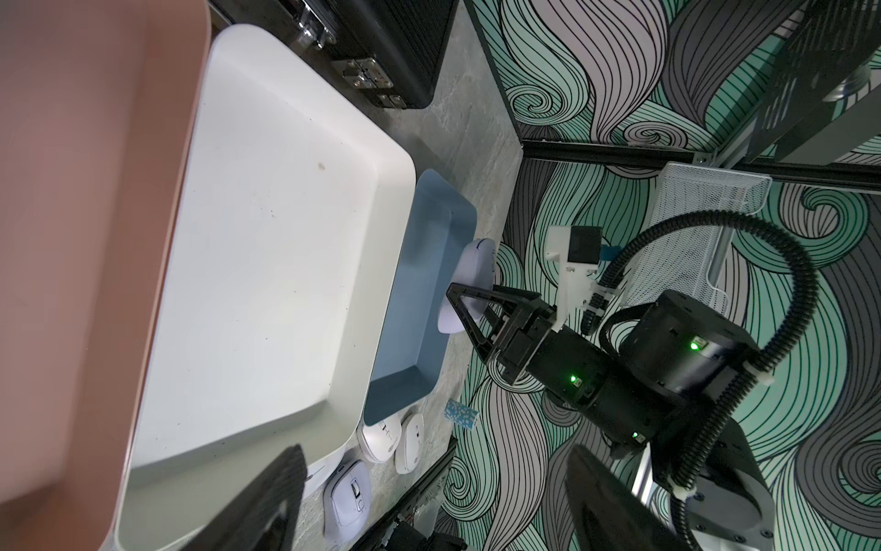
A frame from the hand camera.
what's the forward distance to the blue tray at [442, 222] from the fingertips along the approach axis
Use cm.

37.8cm

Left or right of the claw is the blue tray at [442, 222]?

right

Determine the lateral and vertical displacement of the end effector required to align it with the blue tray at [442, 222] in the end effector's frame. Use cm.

right: 1.0cm and down: 4.5cm

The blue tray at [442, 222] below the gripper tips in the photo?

no

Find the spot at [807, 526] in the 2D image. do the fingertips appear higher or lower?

higher

